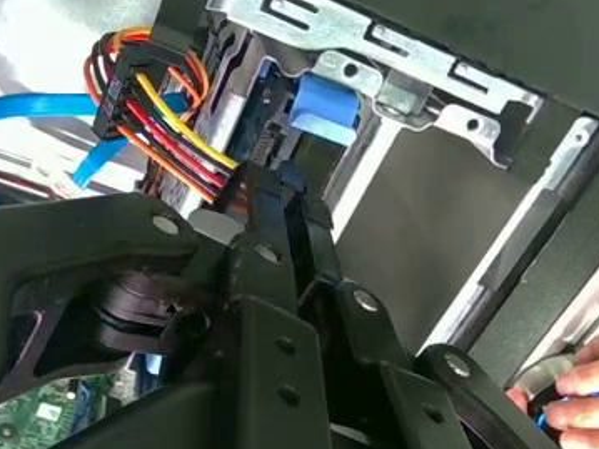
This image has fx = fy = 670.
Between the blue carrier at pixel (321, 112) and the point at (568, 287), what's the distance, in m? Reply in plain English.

From the blue carrier at pixel (321, 112) to the point at (568, 287) it is 0.083 m.

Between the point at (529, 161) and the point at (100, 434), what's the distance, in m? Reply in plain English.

From the point at (529, 161) to the point at (100, 434) it is 0.135 m.

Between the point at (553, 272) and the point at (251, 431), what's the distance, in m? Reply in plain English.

From the point at (553, 272) to the point at (251, 431) it is 0.134 m.

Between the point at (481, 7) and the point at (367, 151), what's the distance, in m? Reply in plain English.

From the point at (481, 7) to the point at (367, 151) it is 0.047 m.

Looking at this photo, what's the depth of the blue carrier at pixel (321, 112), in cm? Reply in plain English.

The estimated depth of the blue carrier at pixel (321, 112) from the camera is 16.8 cm.

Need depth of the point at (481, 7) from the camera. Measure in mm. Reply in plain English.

From the viewpoint of this photo, the point at (481, 7) is 148 mm away.

